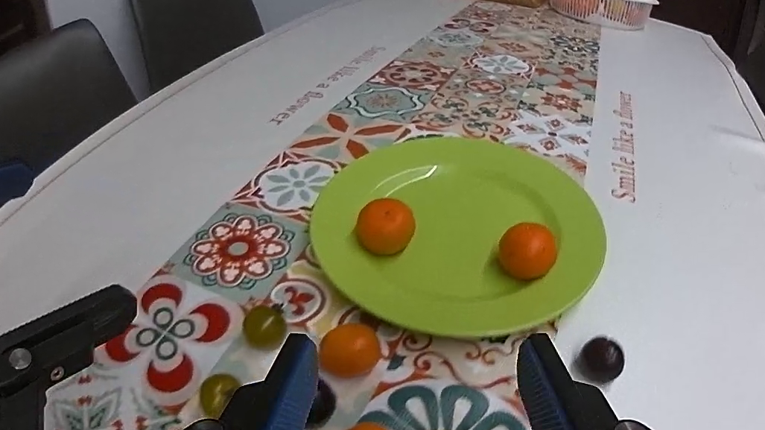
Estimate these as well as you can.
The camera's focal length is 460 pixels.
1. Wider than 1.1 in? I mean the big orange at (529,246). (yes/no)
yes
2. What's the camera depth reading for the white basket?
32.6 in from the camera.
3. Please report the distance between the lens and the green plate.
15.2 in from the camera.
